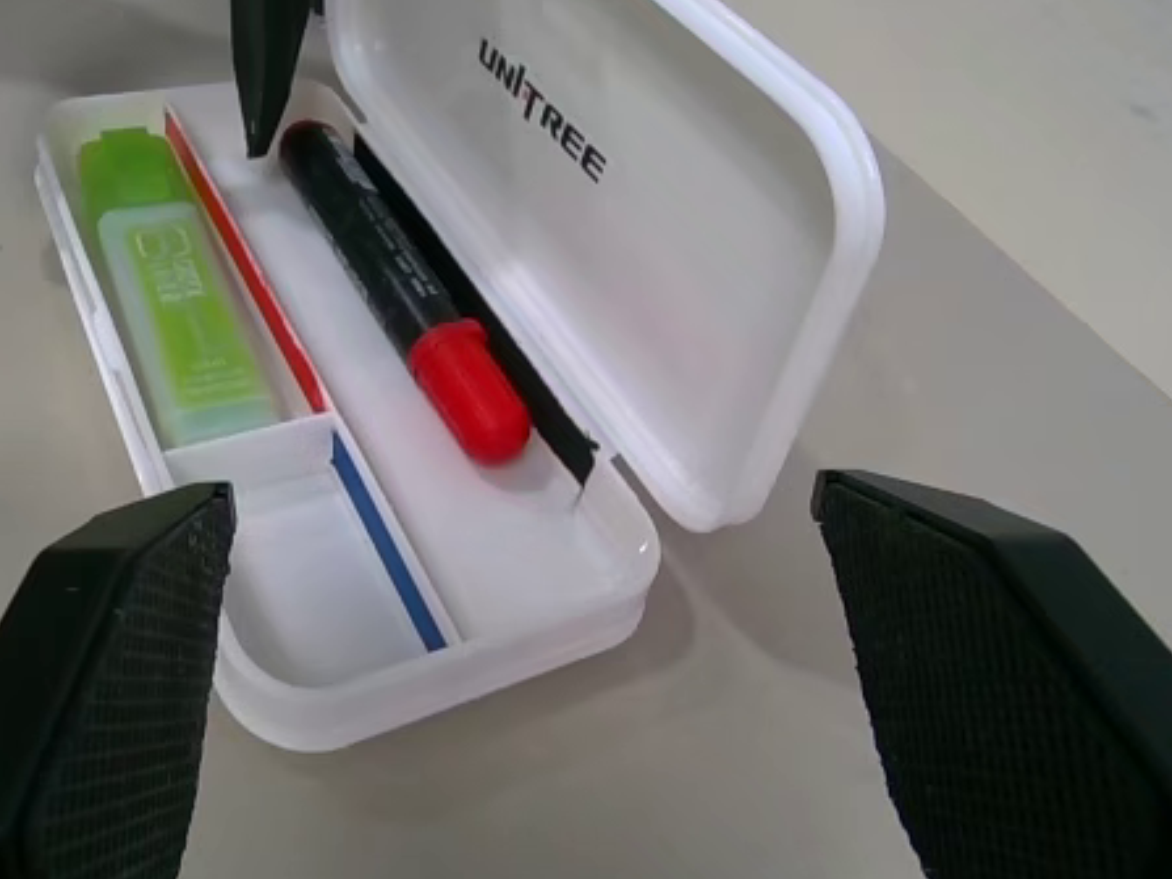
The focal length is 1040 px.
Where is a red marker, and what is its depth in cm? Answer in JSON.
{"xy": [444, 345], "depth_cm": 22.9}
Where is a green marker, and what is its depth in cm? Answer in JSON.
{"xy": [200, 376], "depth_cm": 21.9}
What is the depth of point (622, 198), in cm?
19.7
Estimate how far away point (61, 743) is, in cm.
6.2
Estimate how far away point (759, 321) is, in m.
0.17
